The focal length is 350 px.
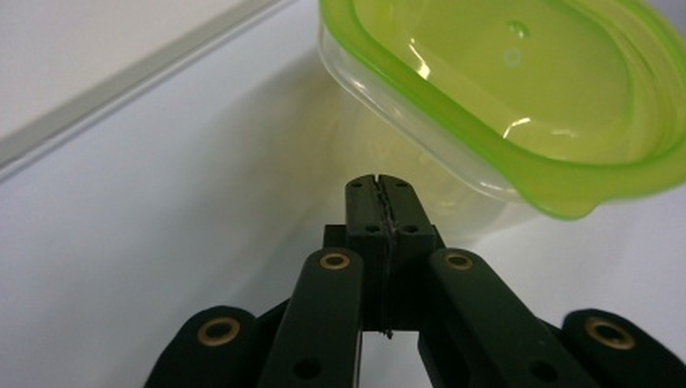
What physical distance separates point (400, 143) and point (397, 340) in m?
0.075

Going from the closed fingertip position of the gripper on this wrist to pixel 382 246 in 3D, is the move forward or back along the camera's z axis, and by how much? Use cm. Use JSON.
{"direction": "back", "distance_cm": 3.7}

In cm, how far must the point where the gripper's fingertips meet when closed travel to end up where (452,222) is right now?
3.2

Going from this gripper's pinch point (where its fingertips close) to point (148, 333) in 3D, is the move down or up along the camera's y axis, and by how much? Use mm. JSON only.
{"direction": "down", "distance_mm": 34}

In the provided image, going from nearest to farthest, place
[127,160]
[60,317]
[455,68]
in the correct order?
[60,317] < [127,160] < [455,68]

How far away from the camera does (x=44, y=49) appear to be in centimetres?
12.6

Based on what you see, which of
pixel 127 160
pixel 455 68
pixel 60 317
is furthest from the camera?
pixel 455 68

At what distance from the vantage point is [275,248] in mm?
120

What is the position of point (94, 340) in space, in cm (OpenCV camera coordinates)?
(-7.2, 4.2, 10.1)

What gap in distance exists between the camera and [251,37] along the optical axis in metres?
0.163

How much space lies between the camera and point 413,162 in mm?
138

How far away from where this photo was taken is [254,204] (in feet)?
0.414

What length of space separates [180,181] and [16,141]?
0.166 ft

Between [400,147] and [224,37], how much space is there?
3.67 inches

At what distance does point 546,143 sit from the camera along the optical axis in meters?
0.160

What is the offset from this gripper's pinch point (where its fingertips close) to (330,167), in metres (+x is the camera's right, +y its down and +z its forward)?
(-0.014, -0.018, 0.024)

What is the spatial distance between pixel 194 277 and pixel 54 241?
0.152ft

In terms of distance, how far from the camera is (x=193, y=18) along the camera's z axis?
5.70 inches

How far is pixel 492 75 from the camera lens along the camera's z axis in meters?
0.173

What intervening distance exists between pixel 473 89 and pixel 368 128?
0.062 meters

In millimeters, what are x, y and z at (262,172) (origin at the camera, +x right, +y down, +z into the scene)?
(-30, -8, 132)

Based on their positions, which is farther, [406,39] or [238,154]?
[406,39]

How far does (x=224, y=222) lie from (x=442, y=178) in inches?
3.23

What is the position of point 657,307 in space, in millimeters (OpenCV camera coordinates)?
(116, 42, 129)

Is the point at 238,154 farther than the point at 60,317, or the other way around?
the point at 238,154

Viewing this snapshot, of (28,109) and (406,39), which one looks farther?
(406,39)

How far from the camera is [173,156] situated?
5.13 inches
